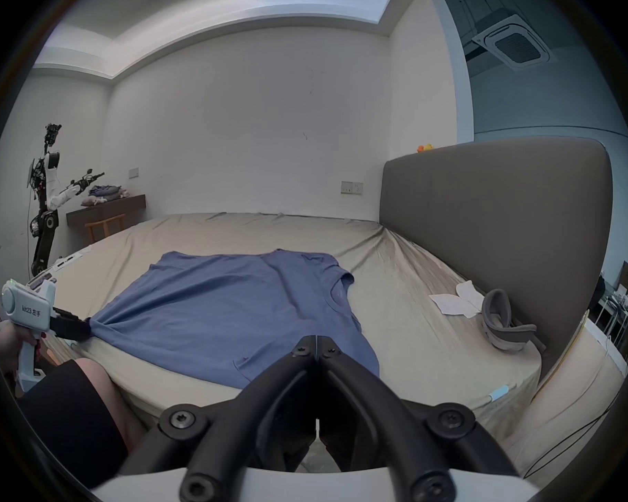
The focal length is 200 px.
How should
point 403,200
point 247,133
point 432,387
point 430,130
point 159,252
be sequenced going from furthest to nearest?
point 247,133
point 403,200
point 430,130
point 159,252
point 432,387

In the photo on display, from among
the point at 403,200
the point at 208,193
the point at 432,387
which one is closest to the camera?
the point at 432,387

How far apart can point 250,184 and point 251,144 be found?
12.90 inches

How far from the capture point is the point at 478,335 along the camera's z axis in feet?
0.97

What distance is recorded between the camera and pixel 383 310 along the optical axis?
40.2 cm

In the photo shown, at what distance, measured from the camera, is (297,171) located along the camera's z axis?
56.66 inches

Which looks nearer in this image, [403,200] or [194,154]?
[403,200]

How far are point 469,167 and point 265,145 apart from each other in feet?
4.50

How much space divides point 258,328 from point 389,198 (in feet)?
4.05

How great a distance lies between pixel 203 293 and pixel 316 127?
1424 mm

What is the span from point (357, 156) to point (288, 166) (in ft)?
1.77

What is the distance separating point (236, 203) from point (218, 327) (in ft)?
4.54

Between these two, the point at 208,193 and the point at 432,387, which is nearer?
the point at 432,387

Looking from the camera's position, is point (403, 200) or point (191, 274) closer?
point (191, 274)

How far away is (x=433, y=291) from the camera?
476 millimetres

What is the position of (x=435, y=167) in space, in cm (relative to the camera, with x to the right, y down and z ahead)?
(53.0, -37.2, 70.2)

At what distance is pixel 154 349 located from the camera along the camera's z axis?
0.24 m

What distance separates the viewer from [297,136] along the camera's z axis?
1.35m

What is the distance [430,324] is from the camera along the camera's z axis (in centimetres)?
34.7

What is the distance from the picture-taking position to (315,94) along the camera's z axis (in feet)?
4.03

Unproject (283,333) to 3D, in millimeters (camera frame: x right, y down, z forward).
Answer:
(-54, 145, 321)

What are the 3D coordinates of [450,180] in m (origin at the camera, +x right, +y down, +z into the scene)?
(0.526, -0.279, 0.608)

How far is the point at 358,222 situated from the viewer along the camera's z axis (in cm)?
142.1
